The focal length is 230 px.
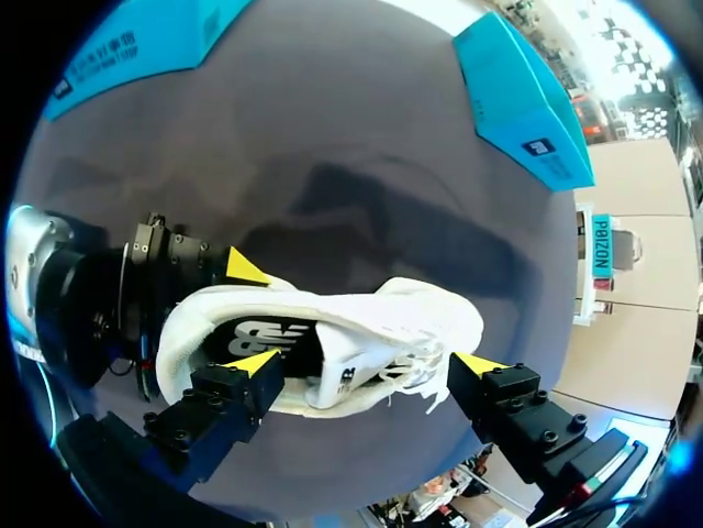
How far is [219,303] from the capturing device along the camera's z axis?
10.2cm

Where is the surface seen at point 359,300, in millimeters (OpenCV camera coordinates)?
(-4, 18, 134)

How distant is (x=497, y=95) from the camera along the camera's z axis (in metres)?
0.24

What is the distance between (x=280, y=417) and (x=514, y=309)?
0.40 meters

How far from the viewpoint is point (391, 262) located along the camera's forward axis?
0.788ft

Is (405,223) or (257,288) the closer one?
(257,288)

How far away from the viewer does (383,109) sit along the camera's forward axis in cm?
22.9

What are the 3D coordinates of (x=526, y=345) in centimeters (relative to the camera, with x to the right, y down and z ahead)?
(34.7, 16.4, 39.7)

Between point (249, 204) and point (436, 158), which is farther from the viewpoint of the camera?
point (436, 158)

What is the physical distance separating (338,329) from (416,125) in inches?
10.41

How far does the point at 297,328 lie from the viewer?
0.16 meters

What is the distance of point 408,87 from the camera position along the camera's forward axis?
243 millimetres

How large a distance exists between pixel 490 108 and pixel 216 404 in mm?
440

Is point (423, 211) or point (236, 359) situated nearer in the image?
point (236, 359)

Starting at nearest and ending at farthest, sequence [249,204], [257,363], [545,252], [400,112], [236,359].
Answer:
[257,363], [236,359], [249,204], [400,112], [545,252]

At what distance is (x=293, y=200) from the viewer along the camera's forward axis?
19.5 centimetres

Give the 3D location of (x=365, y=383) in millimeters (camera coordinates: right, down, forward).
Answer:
(-1, 69, 131)

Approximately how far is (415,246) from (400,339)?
0.15 meters

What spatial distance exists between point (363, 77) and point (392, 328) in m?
0.29

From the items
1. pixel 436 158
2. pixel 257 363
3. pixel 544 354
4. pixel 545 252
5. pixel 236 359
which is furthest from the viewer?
pixel 544 354

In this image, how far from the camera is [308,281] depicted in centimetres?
20.4

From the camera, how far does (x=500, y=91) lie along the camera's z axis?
235mm

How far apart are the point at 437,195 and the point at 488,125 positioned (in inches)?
6.70
